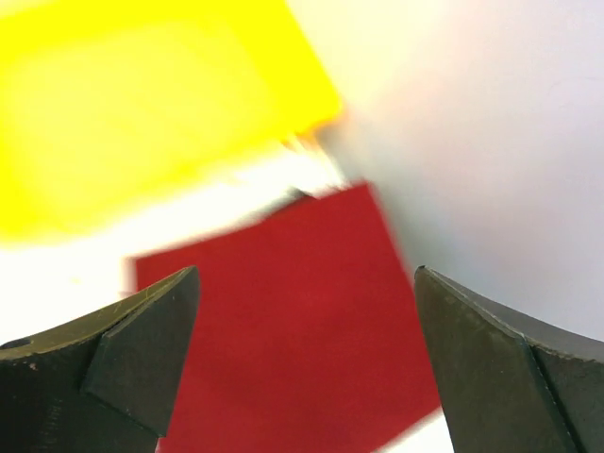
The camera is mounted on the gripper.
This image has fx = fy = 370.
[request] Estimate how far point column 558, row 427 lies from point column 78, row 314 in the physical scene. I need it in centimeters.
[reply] They're about 42.2 cm apart.
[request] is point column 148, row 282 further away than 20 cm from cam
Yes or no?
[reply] yes
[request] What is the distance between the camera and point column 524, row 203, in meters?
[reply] 0.249 m or so.
